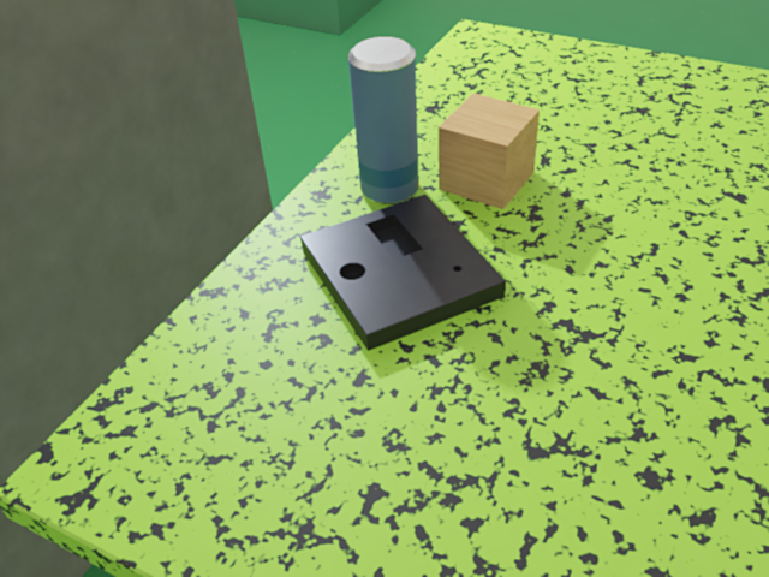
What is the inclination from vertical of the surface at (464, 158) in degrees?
0

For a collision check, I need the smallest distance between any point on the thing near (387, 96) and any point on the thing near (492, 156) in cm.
1.7

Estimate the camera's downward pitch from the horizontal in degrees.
43

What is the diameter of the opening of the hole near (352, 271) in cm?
2.1

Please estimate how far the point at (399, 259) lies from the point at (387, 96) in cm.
12.8

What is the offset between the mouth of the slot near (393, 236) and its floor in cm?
1.2

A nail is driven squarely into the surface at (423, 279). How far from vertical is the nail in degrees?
0

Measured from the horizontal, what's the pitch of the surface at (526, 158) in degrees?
90

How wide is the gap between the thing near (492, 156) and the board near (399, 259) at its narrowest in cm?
3.1

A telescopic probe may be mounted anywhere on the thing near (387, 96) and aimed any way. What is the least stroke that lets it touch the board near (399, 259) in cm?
1.6

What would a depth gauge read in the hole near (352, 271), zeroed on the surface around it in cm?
1.0

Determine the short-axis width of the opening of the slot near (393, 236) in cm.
2.6

